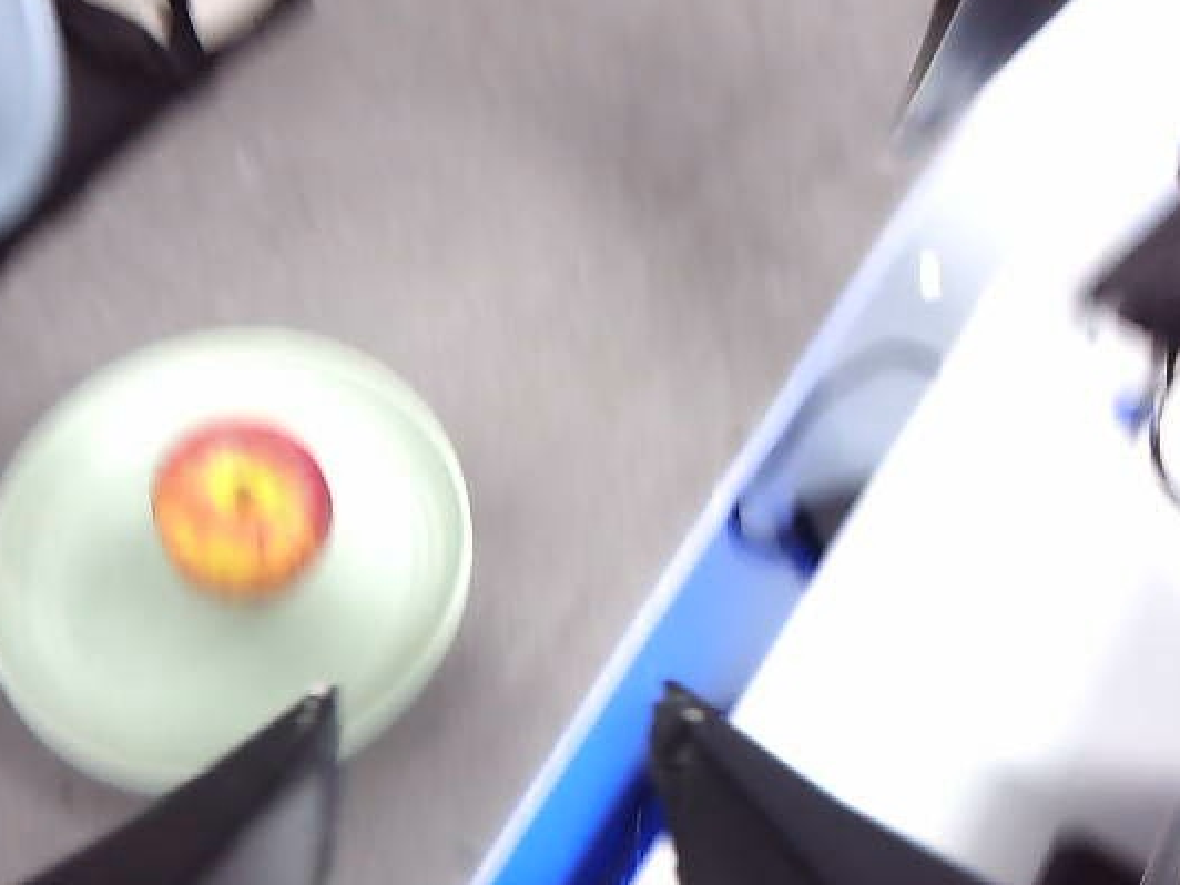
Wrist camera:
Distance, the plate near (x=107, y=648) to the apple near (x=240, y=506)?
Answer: Best guess: 3.8 in.
